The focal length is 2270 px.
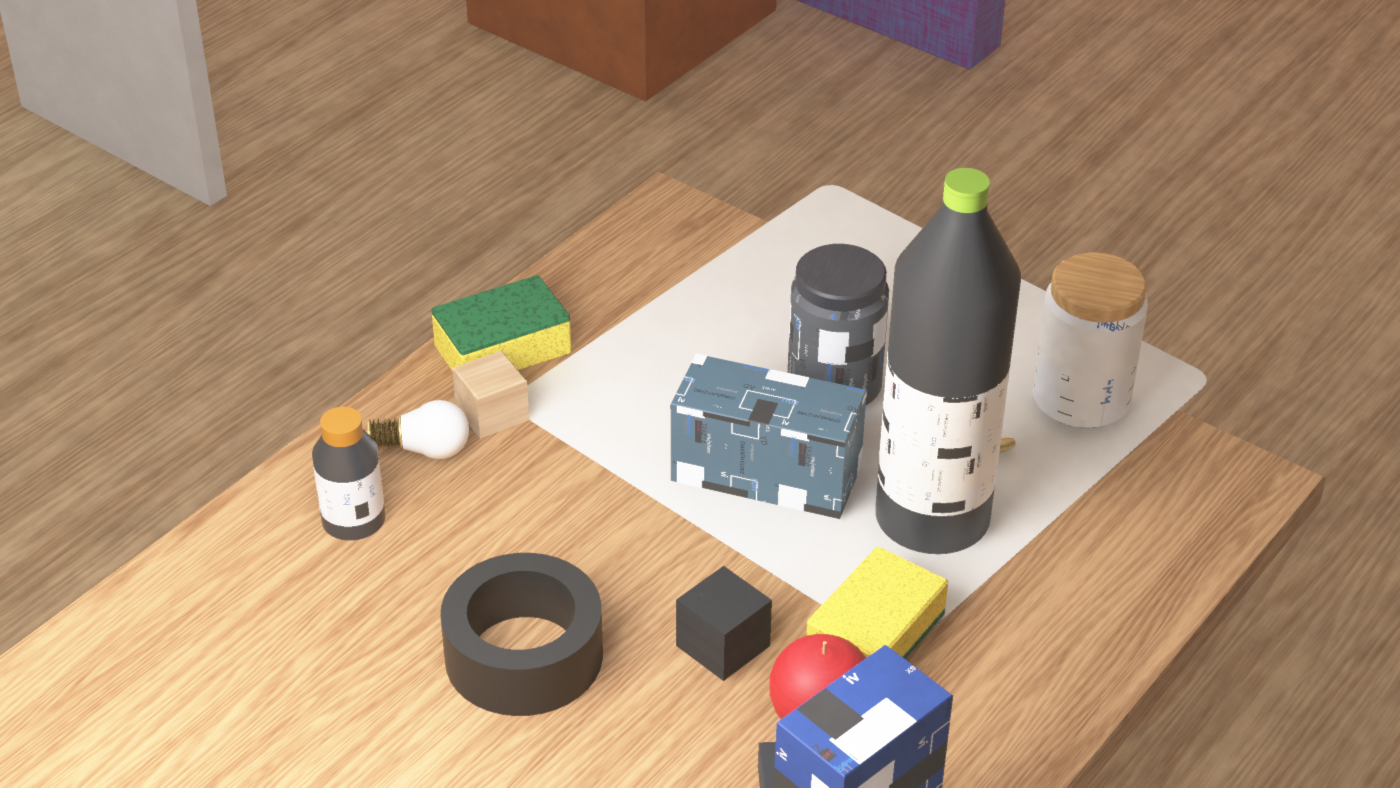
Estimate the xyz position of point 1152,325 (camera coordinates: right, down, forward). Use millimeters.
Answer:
(623, -94, 3121)

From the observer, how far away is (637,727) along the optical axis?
1.567m

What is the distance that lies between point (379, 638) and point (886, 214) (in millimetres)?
650

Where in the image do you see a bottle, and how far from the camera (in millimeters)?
(348,476), 1660 millimeters

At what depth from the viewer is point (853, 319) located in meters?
1.747

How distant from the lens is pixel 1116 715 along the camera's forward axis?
5.178 feet

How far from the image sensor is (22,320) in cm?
311.2

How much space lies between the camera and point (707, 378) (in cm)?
172.3

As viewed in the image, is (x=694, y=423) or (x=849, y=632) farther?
(x=694, y=423)

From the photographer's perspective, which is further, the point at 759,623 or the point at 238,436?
the point at 238,436

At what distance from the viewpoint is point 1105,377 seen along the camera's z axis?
1763 mm

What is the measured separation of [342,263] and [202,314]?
8.41 inches

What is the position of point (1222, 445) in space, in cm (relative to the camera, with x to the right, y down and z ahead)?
(41.3, 4.1, 179.1)

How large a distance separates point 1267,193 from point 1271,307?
27.4 centimetres

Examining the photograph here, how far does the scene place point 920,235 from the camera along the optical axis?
5.116 ft

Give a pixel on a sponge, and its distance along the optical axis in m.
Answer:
[883, 605], 1.607 m

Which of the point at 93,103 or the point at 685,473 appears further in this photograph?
the point at 93,103

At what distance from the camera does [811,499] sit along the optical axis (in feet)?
5.638

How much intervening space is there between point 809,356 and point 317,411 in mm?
1332
